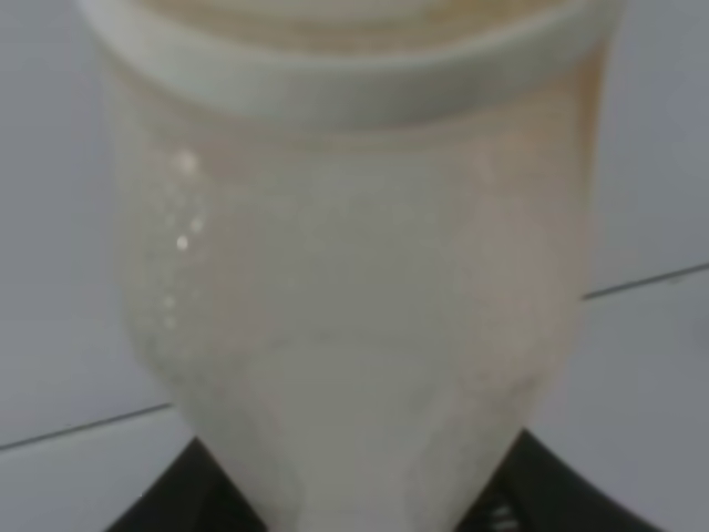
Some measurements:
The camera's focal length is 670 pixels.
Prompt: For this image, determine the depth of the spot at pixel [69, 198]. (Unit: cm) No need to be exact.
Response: 22

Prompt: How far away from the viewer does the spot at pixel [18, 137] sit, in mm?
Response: 206

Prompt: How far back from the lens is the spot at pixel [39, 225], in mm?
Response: 227

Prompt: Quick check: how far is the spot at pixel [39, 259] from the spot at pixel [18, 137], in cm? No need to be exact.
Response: 5

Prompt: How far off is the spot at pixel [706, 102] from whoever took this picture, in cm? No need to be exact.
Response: 25

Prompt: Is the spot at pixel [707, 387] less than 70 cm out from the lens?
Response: Yes

